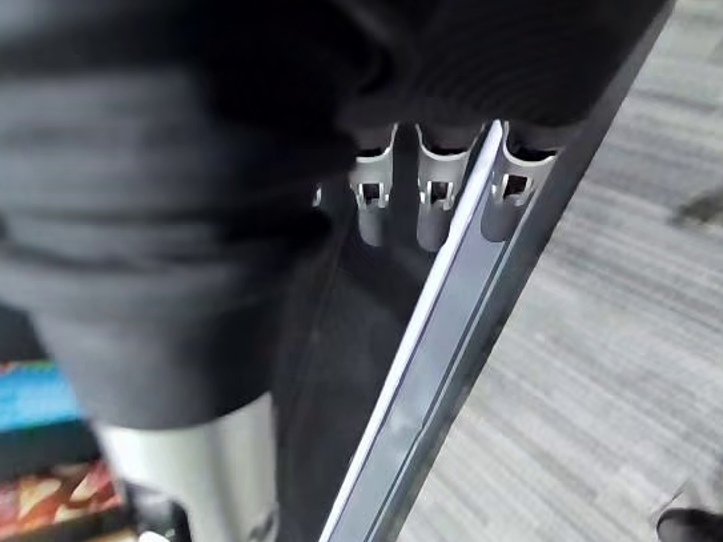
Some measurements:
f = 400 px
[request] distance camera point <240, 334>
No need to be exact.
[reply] 7 cm
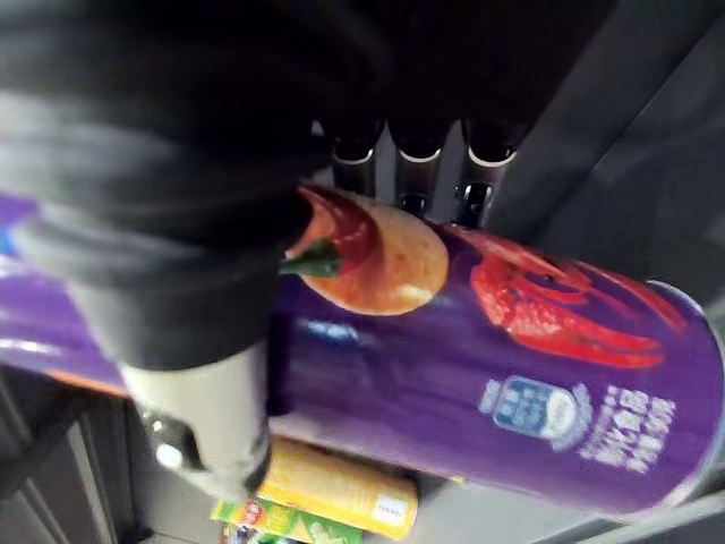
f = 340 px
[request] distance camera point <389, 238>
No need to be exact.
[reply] 9 cm
